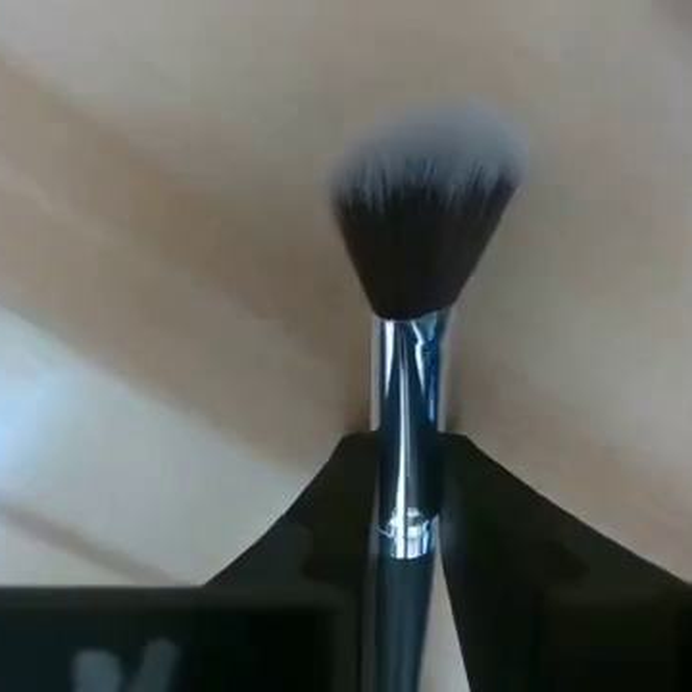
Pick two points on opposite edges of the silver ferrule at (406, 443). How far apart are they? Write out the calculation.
True size ≈ 4.0 cm
Endpoints: (403, 558), (411, 320)
Apparent size = √((411 - 403)² + (558 - 320)²) = 238 px
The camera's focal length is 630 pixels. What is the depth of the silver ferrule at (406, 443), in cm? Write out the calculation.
Distance = focal length · true size / apparent size = 630 · 4.0 / 238 = 10.6 cm
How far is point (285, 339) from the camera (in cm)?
10.5
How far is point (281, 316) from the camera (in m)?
0.103
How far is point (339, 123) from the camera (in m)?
0.089
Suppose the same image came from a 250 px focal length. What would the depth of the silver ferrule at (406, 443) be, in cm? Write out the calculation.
Distance = focal length · true size / apparent size = 250 · 4.0 / 238 = 4.2 cm
